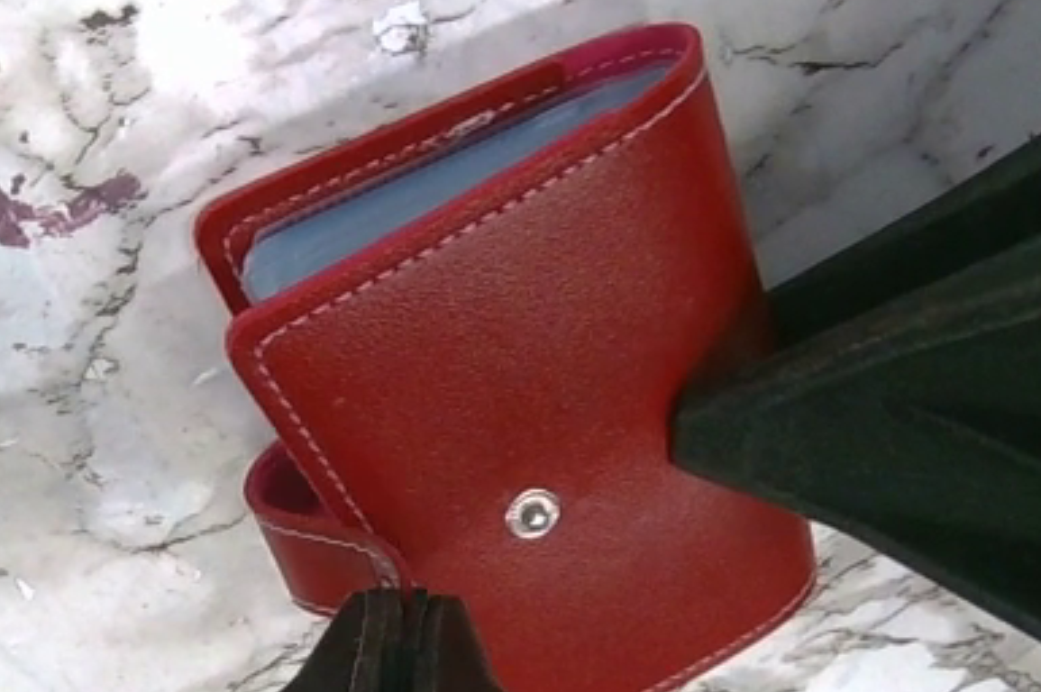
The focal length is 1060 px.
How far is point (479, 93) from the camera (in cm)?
14.7
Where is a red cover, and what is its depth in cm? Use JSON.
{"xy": [506, 350], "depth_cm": 14.6}
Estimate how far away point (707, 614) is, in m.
0.18
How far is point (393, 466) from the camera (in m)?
0.15
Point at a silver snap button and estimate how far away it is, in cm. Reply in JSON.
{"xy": [536, 512], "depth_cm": 16.2}
